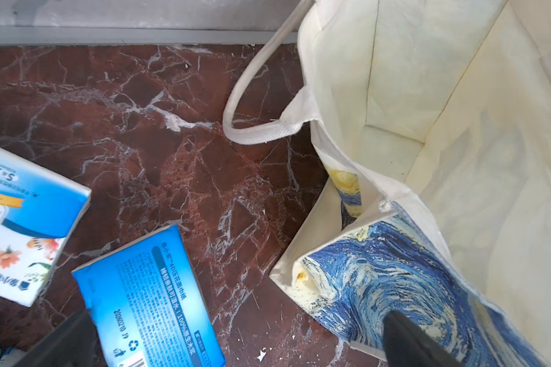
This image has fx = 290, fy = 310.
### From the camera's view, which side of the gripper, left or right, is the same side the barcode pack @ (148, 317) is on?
Left.

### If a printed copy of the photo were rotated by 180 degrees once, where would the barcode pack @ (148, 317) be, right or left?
Right.

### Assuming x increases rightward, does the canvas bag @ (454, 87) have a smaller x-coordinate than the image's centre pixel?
No.

